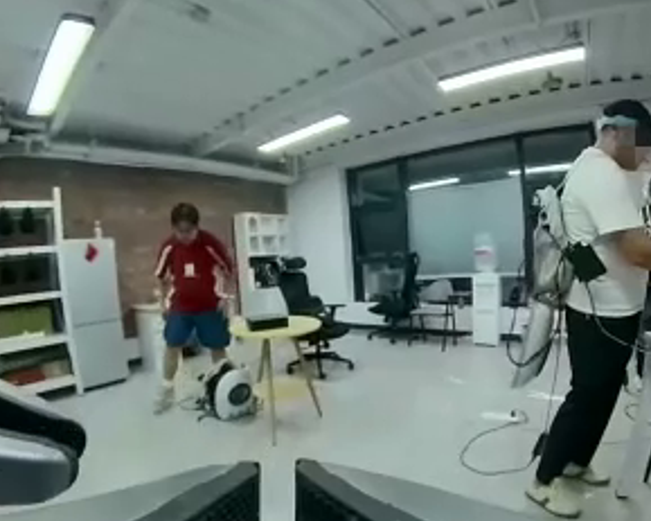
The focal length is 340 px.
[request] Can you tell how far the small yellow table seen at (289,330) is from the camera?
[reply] about 2029 mm
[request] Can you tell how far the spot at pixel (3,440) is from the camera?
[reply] about 83 mm
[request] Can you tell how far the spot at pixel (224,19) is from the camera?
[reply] about 2199 mm
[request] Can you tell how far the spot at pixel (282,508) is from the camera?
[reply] about 1350 mm
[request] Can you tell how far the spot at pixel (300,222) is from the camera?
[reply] about 5830 mm
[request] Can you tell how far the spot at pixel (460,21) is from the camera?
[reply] about 2399 mm
